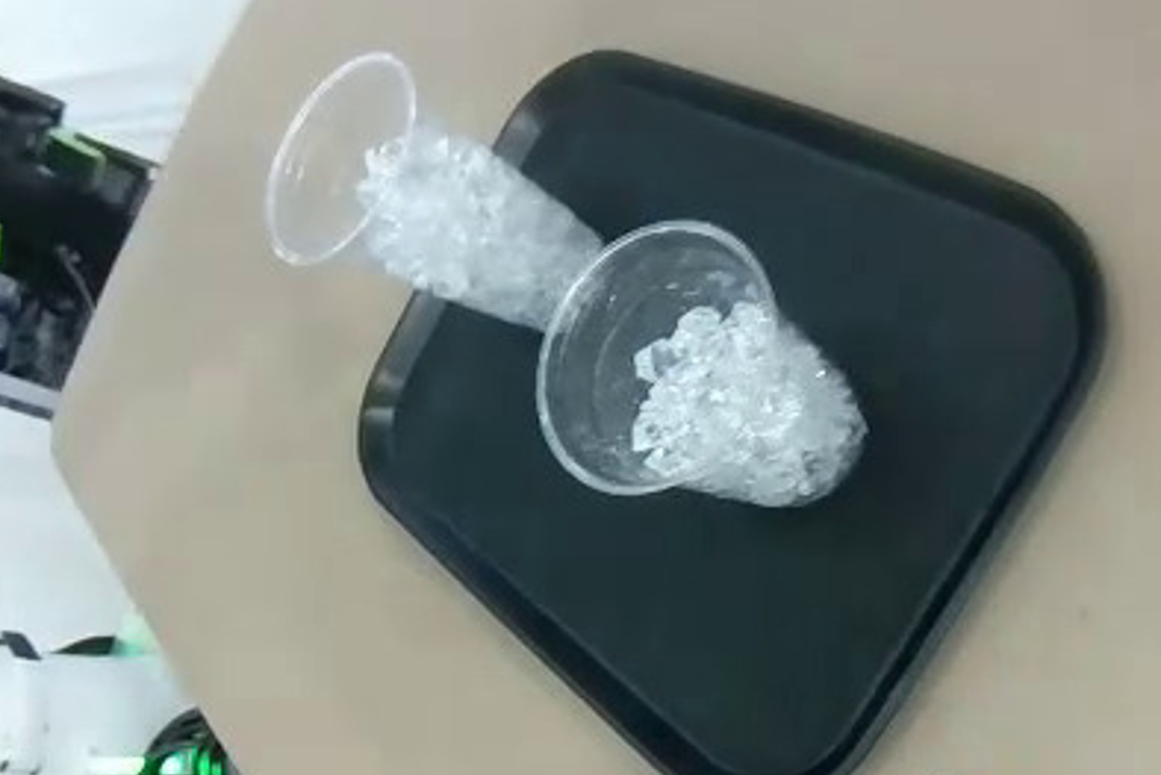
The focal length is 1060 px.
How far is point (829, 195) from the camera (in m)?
0.428
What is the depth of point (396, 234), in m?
0.427
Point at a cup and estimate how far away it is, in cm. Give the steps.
Pixel: (676, 375)
Endpoints: (590, 268), (765, 505)
Size in pixels = √((765 - 590)² + (505 - 268)²) = 295 px
True size ≈ 10.5 cm
Depth = focal length × true size / size in pixels = 1060 × 10.5 / 295 = 37.7 cm
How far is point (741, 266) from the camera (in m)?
0.327
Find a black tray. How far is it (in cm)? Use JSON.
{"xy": [749, 640], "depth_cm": 41.0}
